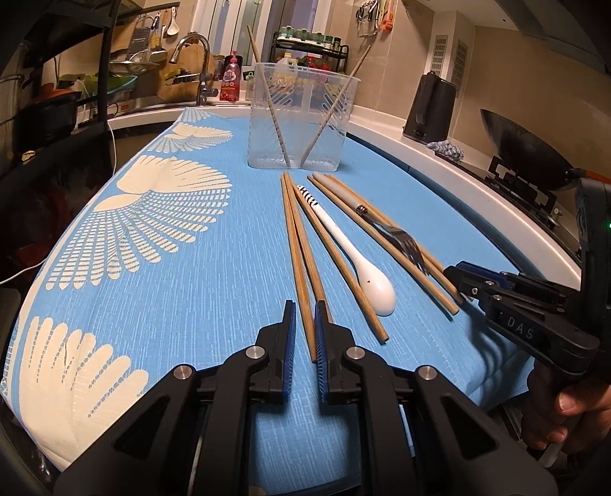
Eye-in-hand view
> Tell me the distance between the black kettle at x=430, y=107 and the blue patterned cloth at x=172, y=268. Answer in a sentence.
The blue patterned cloth at x=172, y=268 lies at a distance from the black kettle at x=430, y=107 of about 763 mm.
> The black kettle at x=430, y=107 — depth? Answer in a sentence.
The distance from the camera to the black kettle at x=430, y=107 comes out to 546 mm.
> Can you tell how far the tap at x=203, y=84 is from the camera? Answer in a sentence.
In camera coordinates, the tap at x=203, y=84 has a depth of 839 mm.
